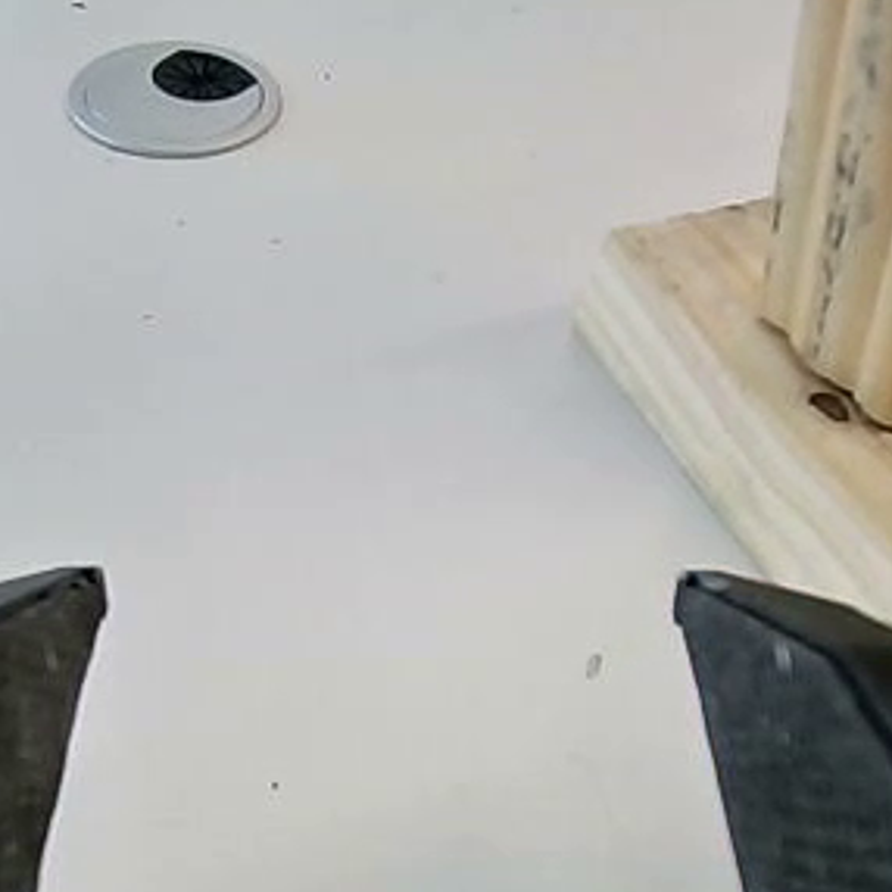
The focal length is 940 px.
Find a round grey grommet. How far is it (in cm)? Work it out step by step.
Location: (145, 98)
Endpoints: (70, 99), (279, 99)
Size in pixels = 279 - 70 = 209 px
Physical size ≈ 5.9 cm
Depth = focal length · physical size / size in pixels = 940 · 5.9 / 209 = 26.5 cm
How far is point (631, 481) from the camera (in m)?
0.191
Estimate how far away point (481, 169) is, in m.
0.260
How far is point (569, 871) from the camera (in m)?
0.141
